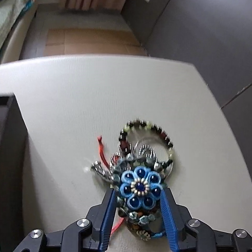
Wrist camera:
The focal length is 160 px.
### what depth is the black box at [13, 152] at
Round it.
It's about 10 cm away.

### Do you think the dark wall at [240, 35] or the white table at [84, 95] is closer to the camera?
The white table is the nearer one.

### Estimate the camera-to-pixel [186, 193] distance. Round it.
Depth: 16 cm.

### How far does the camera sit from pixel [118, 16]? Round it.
Somewhere near 133 cm.

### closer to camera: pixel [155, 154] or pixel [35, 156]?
pixel [35, 156]

